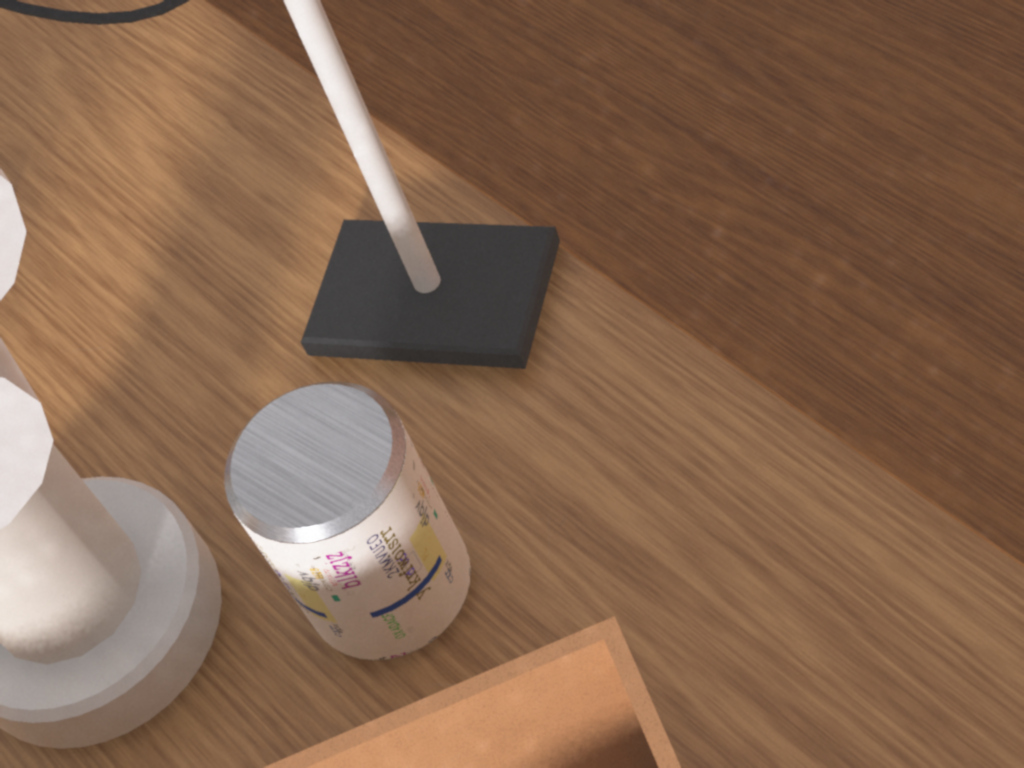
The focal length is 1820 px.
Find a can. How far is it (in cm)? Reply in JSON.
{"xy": [349, 519], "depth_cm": 68.8}
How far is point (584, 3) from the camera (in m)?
2.041
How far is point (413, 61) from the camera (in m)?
2.053
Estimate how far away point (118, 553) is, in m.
0.767
